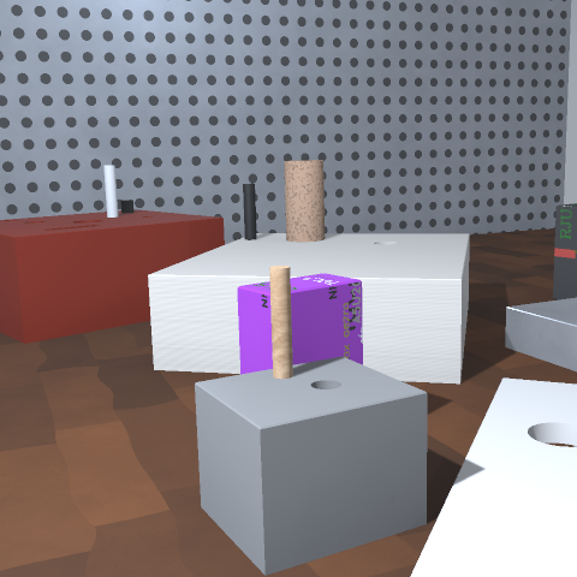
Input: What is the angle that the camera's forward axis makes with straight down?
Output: 80°.
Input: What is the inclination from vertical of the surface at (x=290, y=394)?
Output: 90°.
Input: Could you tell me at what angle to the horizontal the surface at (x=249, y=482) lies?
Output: 90°.
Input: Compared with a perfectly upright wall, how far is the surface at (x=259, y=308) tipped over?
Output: 0°.
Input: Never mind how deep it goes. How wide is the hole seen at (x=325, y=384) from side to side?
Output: 1.1 cm.
